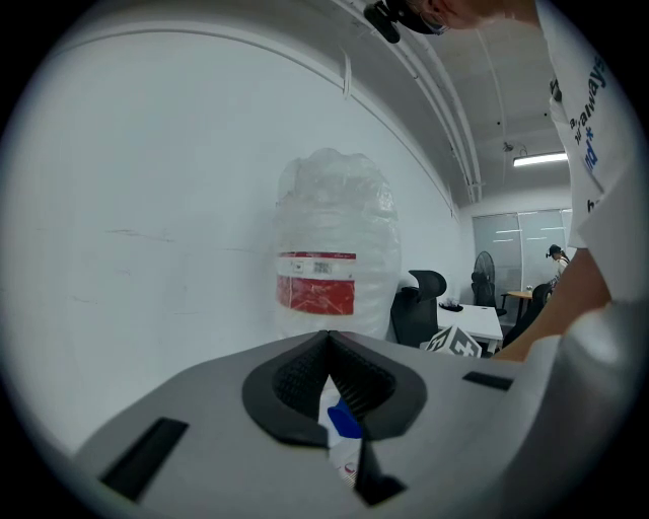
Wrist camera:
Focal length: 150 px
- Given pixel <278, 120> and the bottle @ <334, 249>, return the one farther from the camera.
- Looks like pixel <278, 120>.
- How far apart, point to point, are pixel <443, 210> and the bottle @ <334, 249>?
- It's about 202.8 cm.
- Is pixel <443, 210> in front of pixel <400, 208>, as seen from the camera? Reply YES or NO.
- NO
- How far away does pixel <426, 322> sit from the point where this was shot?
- Its depth is about 70.1 cm.
